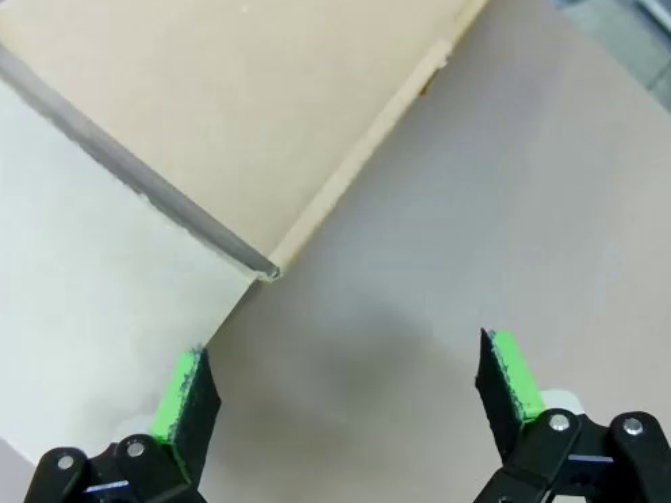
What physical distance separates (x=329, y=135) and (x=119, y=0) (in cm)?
8.7

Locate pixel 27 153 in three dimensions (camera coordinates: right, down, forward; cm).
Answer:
(-10.0, -3.1, 13.7)

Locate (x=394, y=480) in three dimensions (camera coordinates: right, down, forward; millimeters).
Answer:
(33, 127, 255)

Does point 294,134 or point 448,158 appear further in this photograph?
point 448,158

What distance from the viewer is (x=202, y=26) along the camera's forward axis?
0.476 feet

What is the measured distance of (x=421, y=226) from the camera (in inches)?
10.51

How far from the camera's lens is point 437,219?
0.27m

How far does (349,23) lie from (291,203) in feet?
0.21

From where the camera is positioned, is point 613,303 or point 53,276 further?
point 613,303

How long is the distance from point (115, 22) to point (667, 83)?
1.64 meters

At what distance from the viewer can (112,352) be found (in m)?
0.15

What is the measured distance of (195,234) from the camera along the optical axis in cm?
14.3

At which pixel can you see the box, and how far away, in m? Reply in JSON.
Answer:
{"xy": [229, 53], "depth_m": 0.146}

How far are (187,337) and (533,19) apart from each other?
292mm

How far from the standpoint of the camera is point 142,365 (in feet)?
0.49

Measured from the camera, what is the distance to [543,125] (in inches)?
11.15

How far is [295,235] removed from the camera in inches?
5.86

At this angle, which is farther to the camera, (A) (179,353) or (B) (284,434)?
(B) (284,434)
